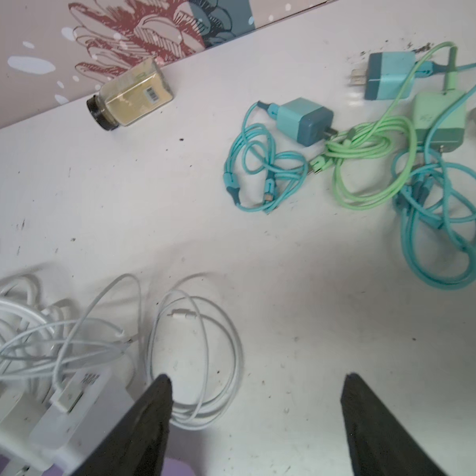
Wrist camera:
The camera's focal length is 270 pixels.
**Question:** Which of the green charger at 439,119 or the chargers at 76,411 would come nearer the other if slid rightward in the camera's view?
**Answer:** the chargers

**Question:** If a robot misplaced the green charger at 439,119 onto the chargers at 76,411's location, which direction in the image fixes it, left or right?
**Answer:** right

